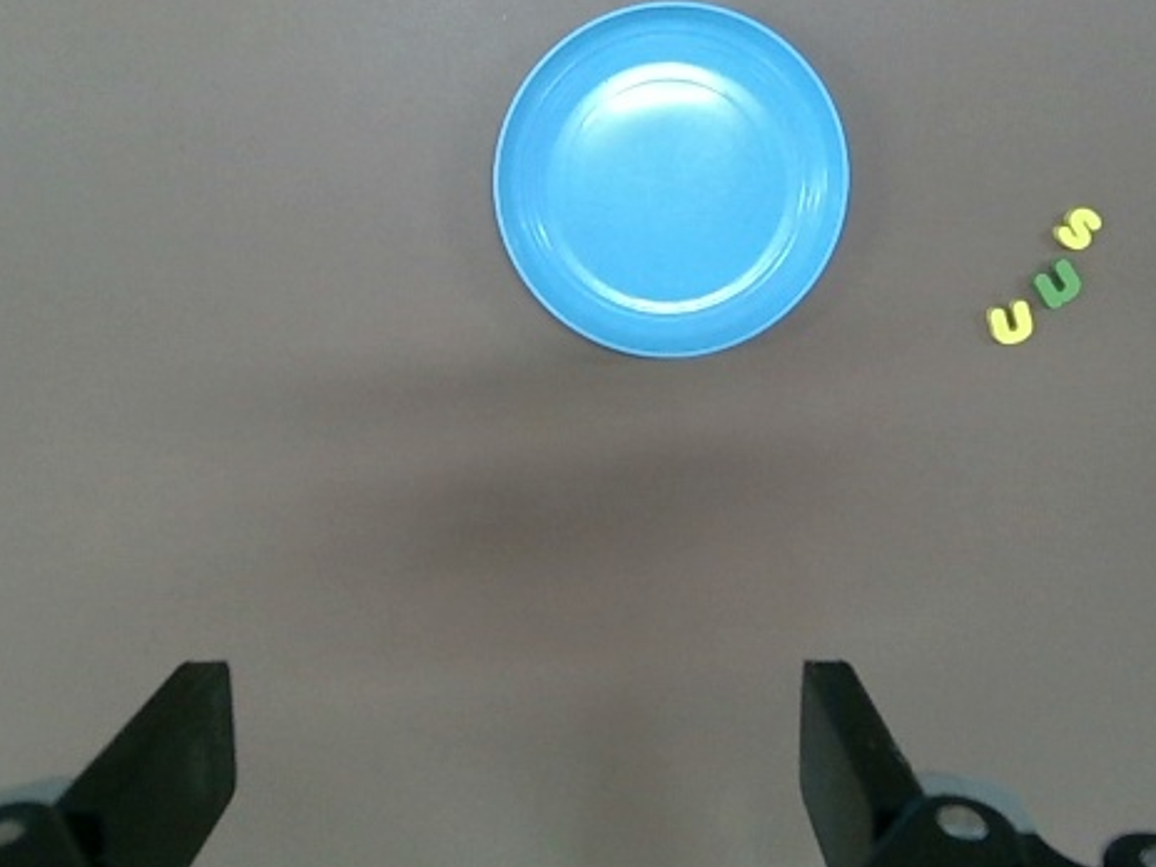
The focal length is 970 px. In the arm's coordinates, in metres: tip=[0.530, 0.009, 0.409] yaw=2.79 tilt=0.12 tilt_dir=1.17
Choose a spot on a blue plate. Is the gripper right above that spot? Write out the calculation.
Blue plate: at (668, 155)
Where the gripper would land: (566, 280)
Gap right in the image ≈ 0.060 m
Gap up in the image ≈ 0.069 m
Image right, in the arm's axes = (cos(yaw), sin(yaw)) = (cos(2.79), sin(2.79)) = (-0.939, 0.344)
Image up, in the arm's axes = (-sin(yaw), cos(yaw)) = (-0.344, -0.939)
Move = gap right · image right + gap up · image up = 0.060 · (-0.939, 0.344) + 0.069 · (-0.344, -0.939) = (-0.080, -0.044) m
Goal = tip + move = (0.530, 0.009) + (-0.080, -0.044) = (0.450, -0.035) m
Length of the move = √((-0.080)² + (-0.044)²) = 0.091 m
Lined up (within 0.02 m)? 0.091 ≥ 0.02, so no
